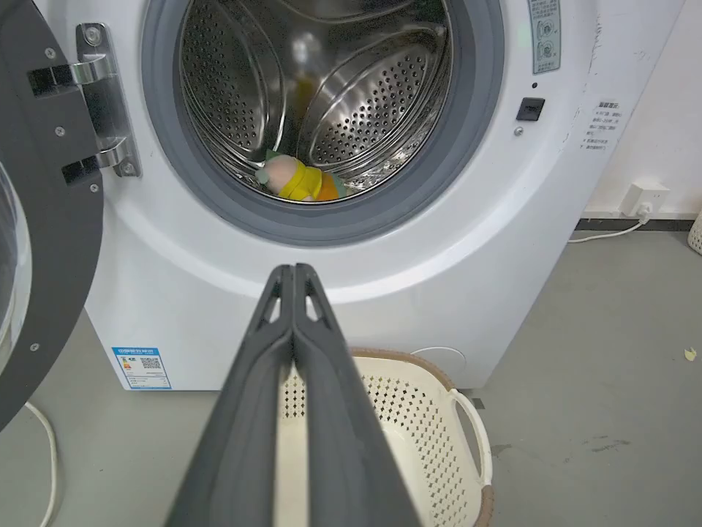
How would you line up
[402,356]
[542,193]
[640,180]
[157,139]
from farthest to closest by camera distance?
[640,180]
[402,356]
[542,193]
[157,139]

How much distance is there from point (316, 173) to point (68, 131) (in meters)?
0.38

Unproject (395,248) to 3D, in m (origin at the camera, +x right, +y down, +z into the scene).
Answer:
(0.053, -0.018, 0.458)

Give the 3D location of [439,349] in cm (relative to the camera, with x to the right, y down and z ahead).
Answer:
(12.9, 12.9, 56.3)

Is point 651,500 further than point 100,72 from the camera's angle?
Yes

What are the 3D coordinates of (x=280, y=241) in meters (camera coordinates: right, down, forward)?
(-0.088, -0.026, 0.432)

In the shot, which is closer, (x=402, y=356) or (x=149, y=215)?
(x=149, y=215)

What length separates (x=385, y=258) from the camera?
1.528 ft

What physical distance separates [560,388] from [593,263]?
48.1cm

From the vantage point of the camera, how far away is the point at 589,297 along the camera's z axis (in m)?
0.93

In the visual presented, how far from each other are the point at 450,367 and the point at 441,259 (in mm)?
218

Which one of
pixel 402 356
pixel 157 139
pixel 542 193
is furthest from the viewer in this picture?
pixel 402 356

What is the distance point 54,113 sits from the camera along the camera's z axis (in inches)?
9.65

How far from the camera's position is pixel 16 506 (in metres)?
0.42

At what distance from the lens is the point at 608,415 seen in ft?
2.22

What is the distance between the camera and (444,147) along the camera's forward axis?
1.310ft

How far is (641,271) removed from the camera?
103.0 centimetres

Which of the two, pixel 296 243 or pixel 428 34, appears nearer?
pixel 296 243

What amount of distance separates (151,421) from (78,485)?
0.12 meters

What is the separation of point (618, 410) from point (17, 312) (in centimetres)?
86.6

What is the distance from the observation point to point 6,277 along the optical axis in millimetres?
203

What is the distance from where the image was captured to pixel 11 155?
0.22 meters

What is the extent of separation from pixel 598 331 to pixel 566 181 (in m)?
0.58
